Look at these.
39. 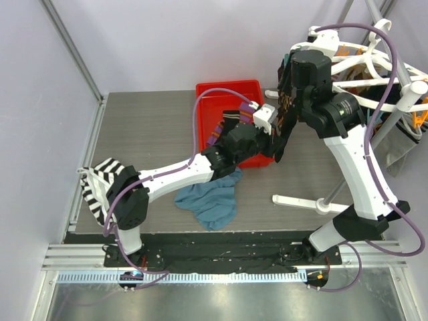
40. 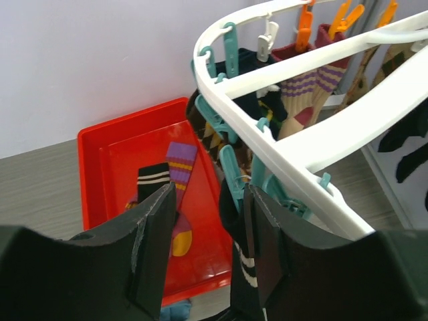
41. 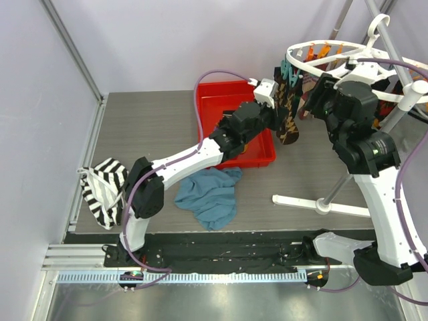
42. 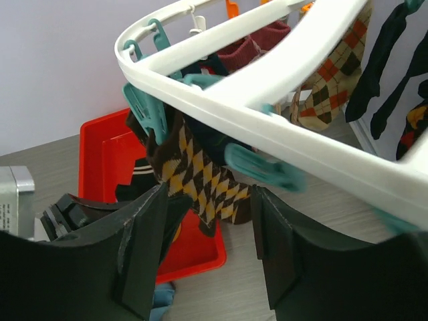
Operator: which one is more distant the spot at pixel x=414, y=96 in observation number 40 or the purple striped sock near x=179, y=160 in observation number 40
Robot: the purple striped sock near x=179, y=160 in observation number 40
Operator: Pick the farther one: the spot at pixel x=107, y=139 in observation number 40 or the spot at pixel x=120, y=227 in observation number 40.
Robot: the spot at pixel x=107, y=139 in observation number 40
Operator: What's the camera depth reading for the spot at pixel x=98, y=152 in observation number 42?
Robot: 70.4 cm
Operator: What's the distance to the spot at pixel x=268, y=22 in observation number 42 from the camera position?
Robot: 23.6 cm
